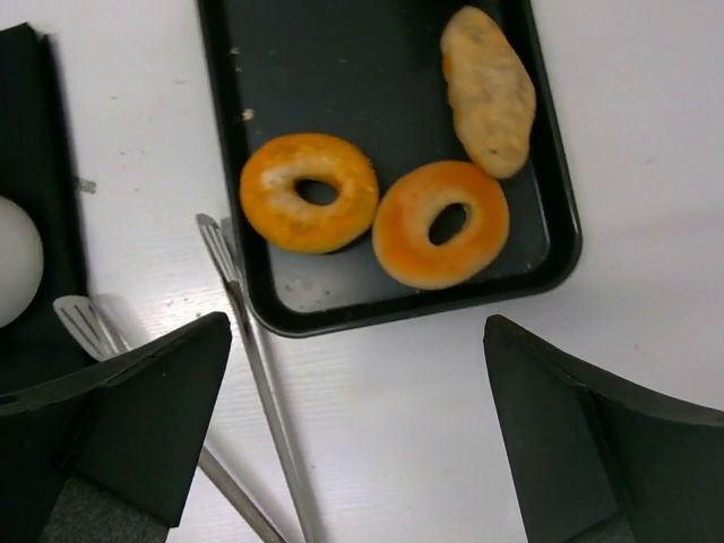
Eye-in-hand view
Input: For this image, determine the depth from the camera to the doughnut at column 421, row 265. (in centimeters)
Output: About 29.7 centimeters from the camera.
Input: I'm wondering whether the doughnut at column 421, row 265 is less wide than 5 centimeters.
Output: no
